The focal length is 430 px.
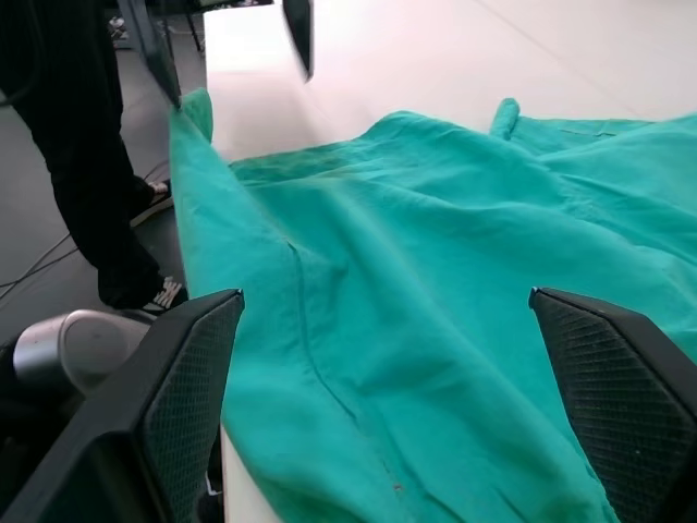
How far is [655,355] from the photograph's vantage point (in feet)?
0.217

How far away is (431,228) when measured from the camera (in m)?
0.239

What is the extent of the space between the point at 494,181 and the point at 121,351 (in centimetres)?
34.6

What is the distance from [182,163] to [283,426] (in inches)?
6.49

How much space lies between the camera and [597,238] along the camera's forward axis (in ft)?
0.700

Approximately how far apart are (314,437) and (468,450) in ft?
0.183

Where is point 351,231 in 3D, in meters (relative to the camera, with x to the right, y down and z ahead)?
(0.004, -0.016, 0.229)

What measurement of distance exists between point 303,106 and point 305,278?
224 mm

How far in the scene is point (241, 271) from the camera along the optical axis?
0.200 metres

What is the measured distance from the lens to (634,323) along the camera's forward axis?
7.4cm

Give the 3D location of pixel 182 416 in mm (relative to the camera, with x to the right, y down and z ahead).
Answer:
(-25, 25, 67)

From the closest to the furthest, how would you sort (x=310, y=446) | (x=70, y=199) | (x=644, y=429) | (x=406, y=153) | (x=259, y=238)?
(x=644, y=429), (x=310, y=446), (x=259, y=238), (x=406, y=153), (x=70, y=199)

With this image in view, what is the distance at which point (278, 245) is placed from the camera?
0.698 feet

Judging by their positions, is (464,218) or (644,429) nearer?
(644,429)

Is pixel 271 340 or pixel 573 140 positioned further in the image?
pixel 573 140

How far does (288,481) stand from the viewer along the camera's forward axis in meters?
0.143

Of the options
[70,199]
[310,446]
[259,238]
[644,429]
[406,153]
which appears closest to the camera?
[644,429]

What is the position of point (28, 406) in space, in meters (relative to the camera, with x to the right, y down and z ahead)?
(-0.249, 0.116, 0.336)

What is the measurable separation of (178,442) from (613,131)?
36.0 cm

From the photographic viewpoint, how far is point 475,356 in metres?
0.167

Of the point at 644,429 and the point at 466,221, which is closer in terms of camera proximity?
the point at 644,429

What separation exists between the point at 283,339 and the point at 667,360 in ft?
0.472

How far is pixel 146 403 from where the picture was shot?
59 millimetres
